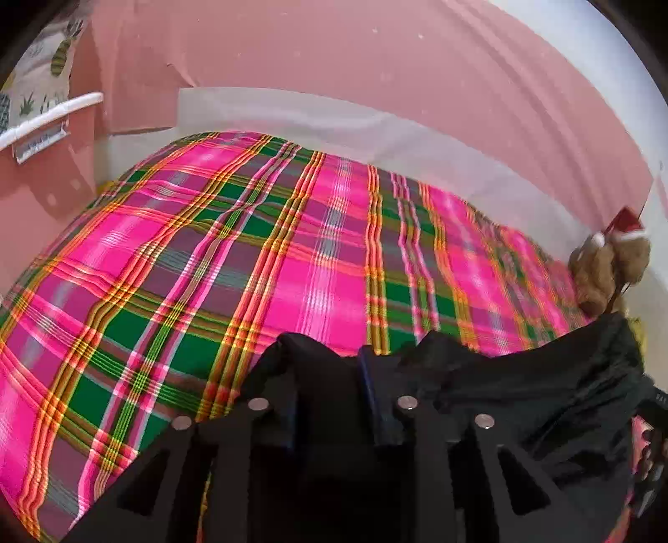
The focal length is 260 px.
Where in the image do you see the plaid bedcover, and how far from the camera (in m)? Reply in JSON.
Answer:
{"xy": [188, 250], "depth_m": 0.257}

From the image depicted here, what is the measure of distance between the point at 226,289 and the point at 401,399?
21.0 cm

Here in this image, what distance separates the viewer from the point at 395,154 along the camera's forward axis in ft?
1.87

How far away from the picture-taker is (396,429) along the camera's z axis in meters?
0.07

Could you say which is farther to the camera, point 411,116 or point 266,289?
point 411,116

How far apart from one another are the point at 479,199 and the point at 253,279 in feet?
2.13

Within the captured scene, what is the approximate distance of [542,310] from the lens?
406mm

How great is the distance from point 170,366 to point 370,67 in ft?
2.17

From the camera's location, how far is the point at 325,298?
0.903ft

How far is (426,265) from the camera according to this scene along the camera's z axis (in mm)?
378

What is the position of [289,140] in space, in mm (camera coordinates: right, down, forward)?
(-102, -367, 571)

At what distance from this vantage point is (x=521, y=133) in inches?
17.53

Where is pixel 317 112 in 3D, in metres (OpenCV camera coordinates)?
(-0.032, -0.419, 0.521)

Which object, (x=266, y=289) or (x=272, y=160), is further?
(x=272, y=160)

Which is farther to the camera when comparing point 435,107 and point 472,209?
point 472,209

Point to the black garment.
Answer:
[521,384]

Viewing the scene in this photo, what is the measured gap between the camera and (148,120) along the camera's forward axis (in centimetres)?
52.4

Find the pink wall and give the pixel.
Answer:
(292,50)

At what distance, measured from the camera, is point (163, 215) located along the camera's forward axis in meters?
0.28

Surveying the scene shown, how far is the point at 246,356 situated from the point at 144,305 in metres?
0.11
